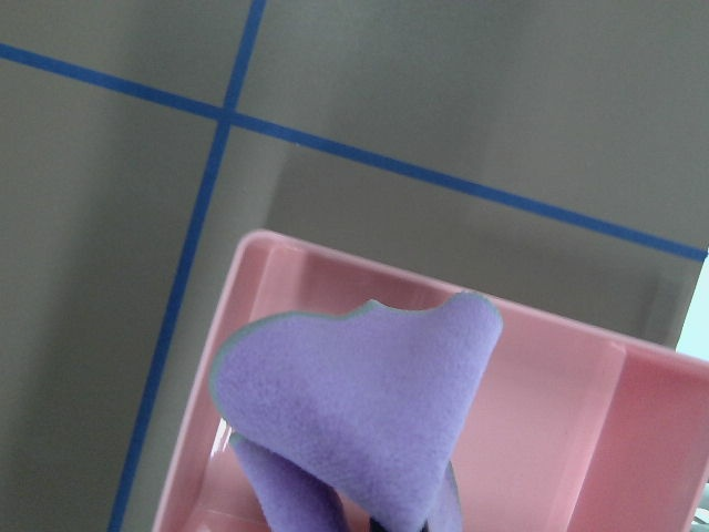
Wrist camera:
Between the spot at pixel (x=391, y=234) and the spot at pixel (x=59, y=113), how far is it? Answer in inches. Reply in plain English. Straight-line distance, the spot at pixel (x=59, y=113) to the spot at pixel (x=391, y=234): 10.4 inches.
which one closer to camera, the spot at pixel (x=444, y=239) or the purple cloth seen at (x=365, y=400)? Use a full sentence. Comparing the spot at pixel (x=444, y=239) and the purple cloth seen at (x=365, y=400), the smaller distance from the camera belongs to the purple cloth seen at (x=365, y=400).
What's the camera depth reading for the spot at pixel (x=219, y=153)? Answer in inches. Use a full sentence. The spot at pixel (x=219, y=153) has a depth from the camera of 15.3 inches.
